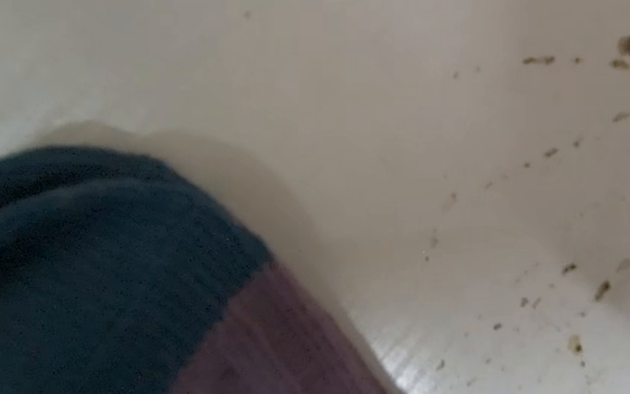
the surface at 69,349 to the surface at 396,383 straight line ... 6 centimetres
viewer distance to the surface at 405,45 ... 9 centimetres
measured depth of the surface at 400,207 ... 10 centimetres
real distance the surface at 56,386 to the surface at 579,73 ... 10 centimetres
